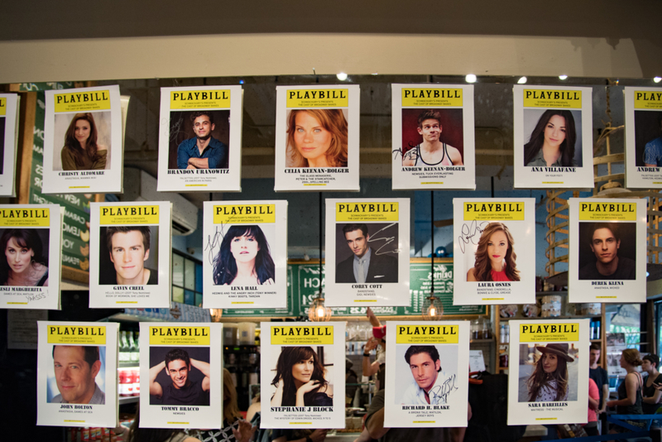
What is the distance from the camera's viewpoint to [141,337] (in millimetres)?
1602

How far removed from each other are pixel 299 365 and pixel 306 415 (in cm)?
16

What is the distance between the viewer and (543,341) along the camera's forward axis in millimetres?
1586

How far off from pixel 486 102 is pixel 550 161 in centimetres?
29

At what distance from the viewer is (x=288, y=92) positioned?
65.1 inches

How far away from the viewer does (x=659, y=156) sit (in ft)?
5.33

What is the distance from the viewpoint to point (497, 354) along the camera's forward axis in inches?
62.3

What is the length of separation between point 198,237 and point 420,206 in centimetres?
73

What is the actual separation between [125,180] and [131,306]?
421 mm

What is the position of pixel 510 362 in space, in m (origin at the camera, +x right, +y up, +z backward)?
(0.58, -0.46, -1.59)

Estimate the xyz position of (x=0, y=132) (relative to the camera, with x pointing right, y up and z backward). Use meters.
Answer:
(-1.15, 0.31, -1.71)

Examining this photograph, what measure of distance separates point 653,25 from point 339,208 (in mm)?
1321

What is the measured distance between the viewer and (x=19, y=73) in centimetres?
177

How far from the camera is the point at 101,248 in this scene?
5.27 ft

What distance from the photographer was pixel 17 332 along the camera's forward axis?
5.53ft

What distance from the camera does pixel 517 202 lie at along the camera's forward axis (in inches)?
62.6

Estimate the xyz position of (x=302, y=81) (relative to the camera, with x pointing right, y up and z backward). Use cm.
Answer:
(-10, 47, -167)

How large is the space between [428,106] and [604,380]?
1.06m
